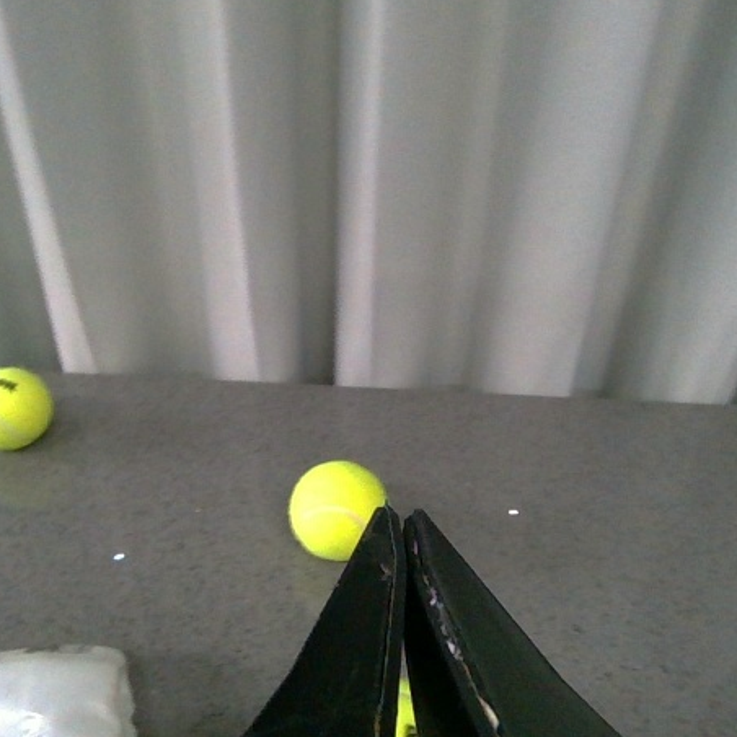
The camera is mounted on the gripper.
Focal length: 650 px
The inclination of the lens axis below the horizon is 30°.
